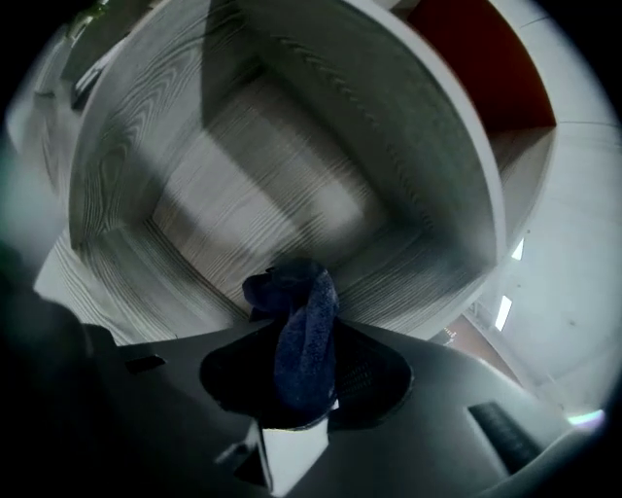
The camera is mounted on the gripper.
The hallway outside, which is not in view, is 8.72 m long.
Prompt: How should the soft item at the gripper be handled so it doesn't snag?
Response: Grip it gently and lift it clear of the edges before moving it.

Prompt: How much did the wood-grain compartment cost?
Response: Can't tell from the photo.

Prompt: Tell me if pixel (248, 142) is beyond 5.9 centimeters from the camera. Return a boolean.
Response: True

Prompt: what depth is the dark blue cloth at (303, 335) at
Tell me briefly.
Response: Approximately 8.7 centimeters.

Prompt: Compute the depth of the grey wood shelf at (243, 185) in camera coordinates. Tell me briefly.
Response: Maybe 15.9 centimeters.

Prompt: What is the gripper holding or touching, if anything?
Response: It appears to be holding a dark blue cloth.

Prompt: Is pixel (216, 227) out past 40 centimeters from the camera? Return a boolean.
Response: False

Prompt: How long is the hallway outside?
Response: The hallway outside is 8.72 m long.

